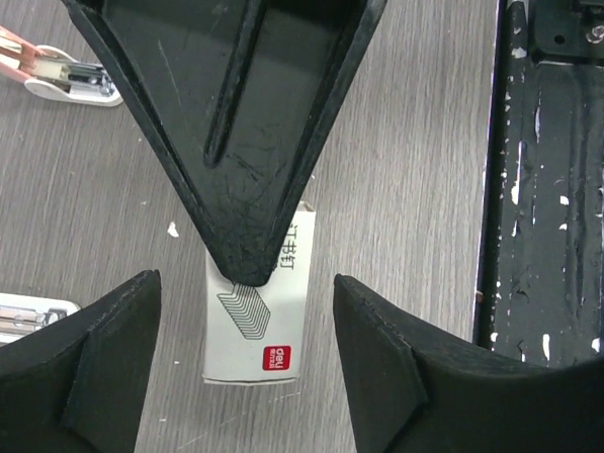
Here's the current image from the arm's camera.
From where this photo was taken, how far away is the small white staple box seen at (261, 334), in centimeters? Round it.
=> About 13 centimeters.
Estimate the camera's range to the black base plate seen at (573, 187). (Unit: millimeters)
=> Looks like 289 millimeters.
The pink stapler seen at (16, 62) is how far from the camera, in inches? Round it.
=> Close to 10 inches.
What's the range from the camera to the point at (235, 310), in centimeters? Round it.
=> 12 centimeters.
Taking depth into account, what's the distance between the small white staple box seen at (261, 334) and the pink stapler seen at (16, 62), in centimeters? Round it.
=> They're about 26 centimeters apart.
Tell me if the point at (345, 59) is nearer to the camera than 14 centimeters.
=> Yep
